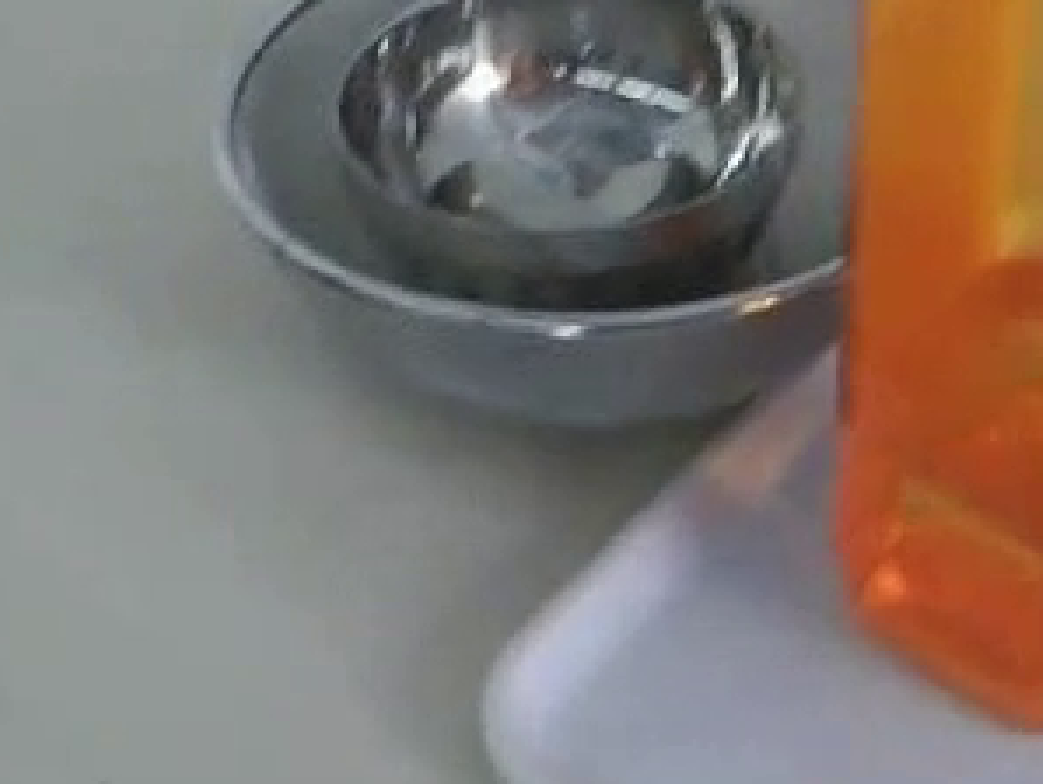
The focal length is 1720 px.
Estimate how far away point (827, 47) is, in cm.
54.9
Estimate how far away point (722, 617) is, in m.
0.438
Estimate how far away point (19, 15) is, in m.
0.699
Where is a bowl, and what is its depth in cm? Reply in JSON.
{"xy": [568, 138], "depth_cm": 54.0}
